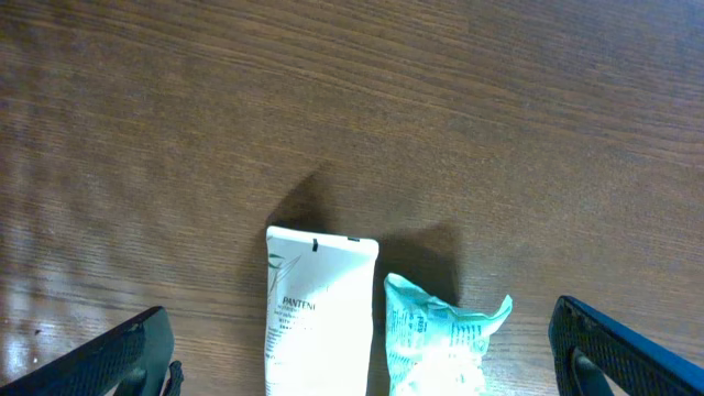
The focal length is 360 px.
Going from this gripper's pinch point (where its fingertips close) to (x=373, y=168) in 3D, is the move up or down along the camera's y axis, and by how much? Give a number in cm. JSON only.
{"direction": "up", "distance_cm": 5.3}

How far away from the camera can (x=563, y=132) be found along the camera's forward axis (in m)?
0.244

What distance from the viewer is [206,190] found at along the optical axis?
0.732 ft

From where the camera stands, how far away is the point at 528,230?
0.821ft

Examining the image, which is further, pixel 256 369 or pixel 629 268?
pixel 629 268

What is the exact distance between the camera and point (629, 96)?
0.809ft

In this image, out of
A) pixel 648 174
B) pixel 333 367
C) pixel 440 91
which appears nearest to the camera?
pixel 333 367

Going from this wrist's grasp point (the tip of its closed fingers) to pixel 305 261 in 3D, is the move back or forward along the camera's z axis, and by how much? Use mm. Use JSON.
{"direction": "forward", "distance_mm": 113}

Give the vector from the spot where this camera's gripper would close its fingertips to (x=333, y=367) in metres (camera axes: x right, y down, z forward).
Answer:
(-0.010, 0.066, 0.113)

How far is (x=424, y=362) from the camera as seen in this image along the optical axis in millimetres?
210

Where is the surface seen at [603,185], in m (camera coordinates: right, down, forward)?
(0.179, -0.010, 0.253)

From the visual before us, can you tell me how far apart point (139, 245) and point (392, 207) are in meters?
0.163

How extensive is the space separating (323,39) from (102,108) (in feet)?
0.456

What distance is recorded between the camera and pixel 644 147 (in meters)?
0.252

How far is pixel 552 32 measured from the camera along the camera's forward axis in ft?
0.772

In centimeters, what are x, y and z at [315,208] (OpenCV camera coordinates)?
(-2.4, 0.6, 23.2)

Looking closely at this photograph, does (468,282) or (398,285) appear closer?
(398,285)

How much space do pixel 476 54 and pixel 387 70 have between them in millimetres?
60

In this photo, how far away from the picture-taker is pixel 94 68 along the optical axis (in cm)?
20.8

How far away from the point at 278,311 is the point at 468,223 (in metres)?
0.137

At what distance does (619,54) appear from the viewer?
0.794ft

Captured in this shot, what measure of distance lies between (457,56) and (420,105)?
0.039m

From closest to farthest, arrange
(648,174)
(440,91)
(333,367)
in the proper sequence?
(333,367), (440,91), (648,174)

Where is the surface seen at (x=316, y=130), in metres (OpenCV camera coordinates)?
(-0.023, -0.043, 0.226)

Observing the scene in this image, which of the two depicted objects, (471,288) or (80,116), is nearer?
(80,116)

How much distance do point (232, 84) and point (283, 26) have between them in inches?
1.83

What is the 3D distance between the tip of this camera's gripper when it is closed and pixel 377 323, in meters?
0.161
